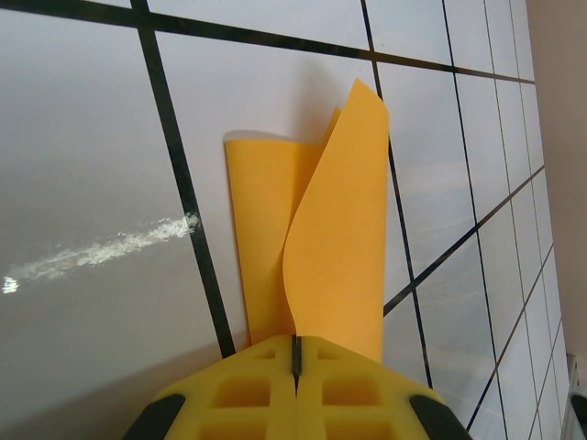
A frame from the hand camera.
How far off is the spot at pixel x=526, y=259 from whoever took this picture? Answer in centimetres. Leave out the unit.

34

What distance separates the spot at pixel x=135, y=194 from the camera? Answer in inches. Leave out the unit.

3

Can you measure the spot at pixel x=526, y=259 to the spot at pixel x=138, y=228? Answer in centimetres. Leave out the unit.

36

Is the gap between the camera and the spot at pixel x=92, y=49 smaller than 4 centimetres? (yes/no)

No.

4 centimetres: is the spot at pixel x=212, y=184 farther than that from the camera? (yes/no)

Yes.

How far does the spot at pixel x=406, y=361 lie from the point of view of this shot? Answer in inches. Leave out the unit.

6

